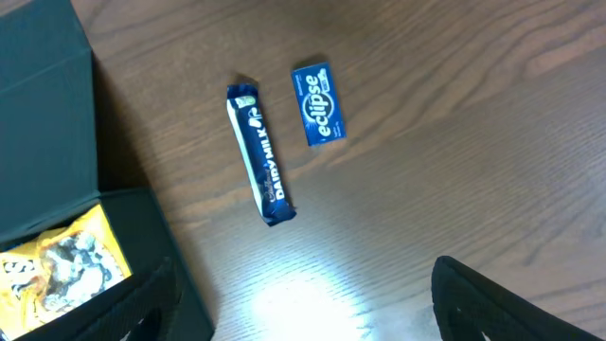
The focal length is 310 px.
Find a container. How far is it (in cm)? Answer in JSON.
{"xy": [47, 114], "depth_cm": 31.4}
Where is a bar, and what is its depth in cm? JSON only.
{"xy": [261, 156], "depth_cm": 30.5}
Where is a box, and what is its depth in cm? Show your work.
Pixel: (318, 104)
Edge pixels: (309, 66), (328, 141)
Size in pixels = √((328 − 309)² + (141 − 66)²) = 77 px
Physical size ≈ 7.6 cm
Depth = focal length × physical size / size in pixels = 310 × 7.6 / 77 = 30.6 cm
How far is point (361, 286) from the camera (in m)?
0.33
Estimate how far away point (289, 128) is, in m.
0.33
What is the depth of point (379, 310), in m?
0.33
